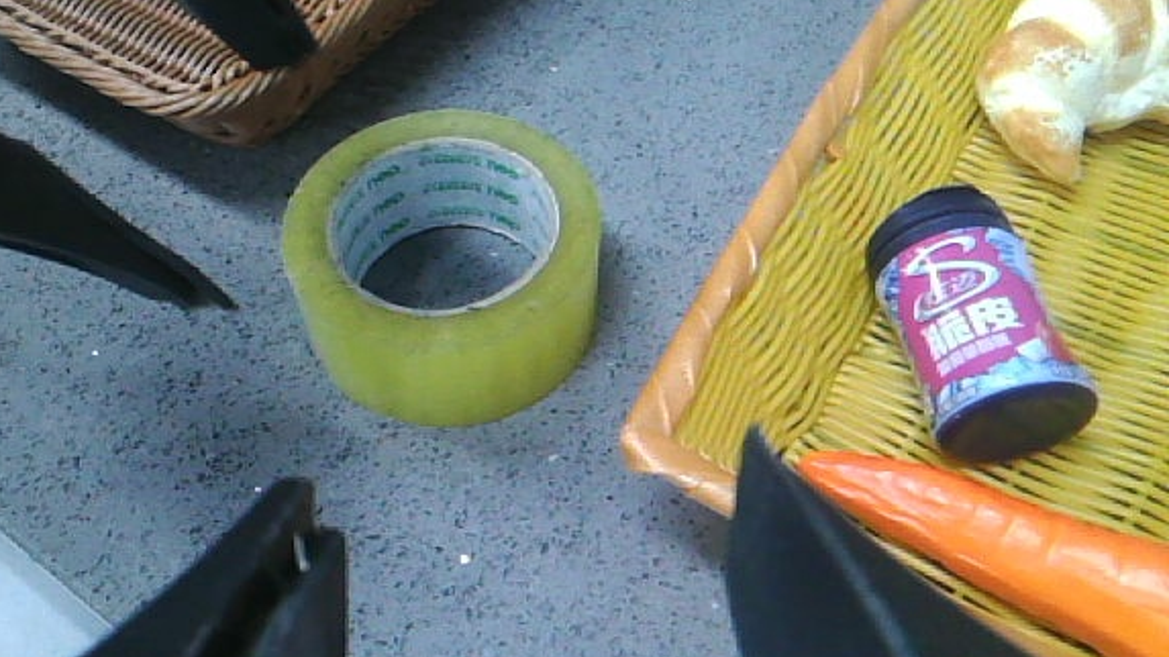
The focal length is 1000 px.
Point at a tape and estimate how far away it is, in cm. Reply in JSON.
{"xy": [423, 170], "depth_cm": 38.2}
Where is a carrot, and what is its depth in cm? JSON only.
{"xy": [1094, 582], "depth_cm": 27.0}
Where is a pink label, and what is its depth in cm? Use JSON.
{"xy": [972, 313], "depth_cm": 30.8}
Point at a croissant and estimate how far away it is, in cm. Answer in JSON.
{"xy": [1076, 66], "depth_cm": 37.7}
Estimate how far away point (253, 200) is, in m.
0.42
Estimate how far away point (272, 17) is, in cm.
26.3
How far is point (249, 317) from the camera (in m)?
0.38
